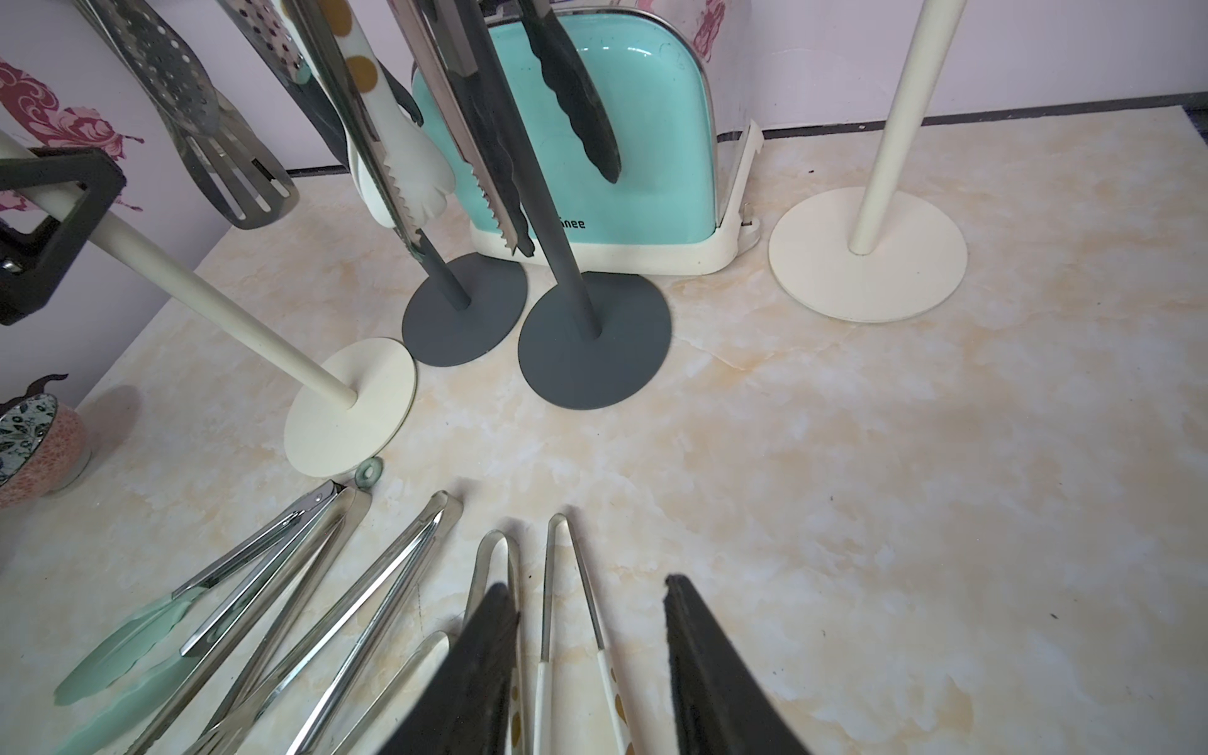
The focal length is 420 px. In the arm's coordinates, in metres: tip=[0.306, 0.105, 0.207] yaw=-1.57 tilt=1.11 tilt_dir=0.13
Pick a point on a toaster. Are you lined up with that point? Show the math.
Toaster: pixel (652, 149)
Going straight down, the gripper lands at: (674, 662)
Error right in the image ~ 0.027 m, ignoring height (the point only appears left of the landing spot because of the viewpoint)
Error up in the image ~ 0.267 m
Image right, in the arm's axes = (cos(yaw), sin(yaw)) = (cos(-1.57), sin(-1.57)) = (0.001, -1.000)
Image up, in the arm's axes = (-sin(yaw), cos(yaw)) = (1.000, 0.001)
Move = error right * image right + error up * image up = 0.027 * (0.001, -1.000) + 0.267 * (1.000, 0.001) = (0.267, -0.027) m
New position = tip + move = (0.306, 0.105) + (0.267, -0.027) = (0.573, 0.078) m
Distance to move = sqrt(0.267**2 + (-0.027)**2) = 0.268 m
Lined up (within 0.02 m)? 0.268 >= 0.02, so no
